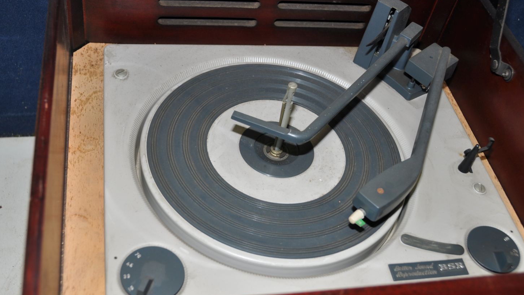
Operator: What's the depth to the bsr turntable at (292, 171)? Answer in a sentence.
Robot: Relative to the camera, the bsr turntable at (292, 171) sits at a depth of 76.1 cm.
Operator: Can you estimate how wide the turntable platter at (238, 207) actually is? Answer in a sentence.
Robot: The turntable platter at (238, 207) has a width of 19.3 cm.
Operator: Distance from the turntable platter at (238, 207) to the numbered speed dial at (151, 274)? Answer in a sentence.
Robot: Going straight from the numbered speed dial at (151, 274) to the turntable platter at (238, 207) covers 9.8 cm.
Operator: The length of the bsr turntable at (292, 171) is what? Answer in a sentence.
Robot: The physical length of the bsr turntable at (292, 171) comes to roughly 33.0 cm.
